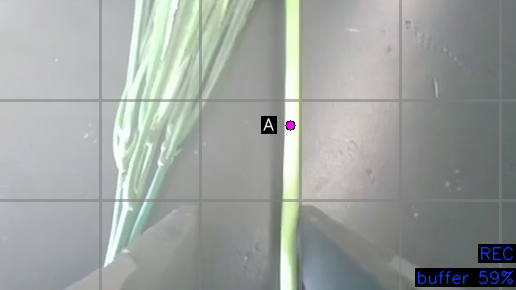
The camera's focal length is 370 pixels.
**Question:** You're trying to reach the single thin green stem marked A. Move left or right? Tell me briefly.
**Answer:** right

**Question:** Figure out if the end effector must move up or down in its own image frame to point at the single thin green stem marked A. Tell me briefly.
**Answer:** Up, toward the single thin green stem marked A.

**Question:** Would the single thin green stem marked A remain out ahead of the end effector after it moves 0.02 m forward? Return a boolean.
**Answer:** false

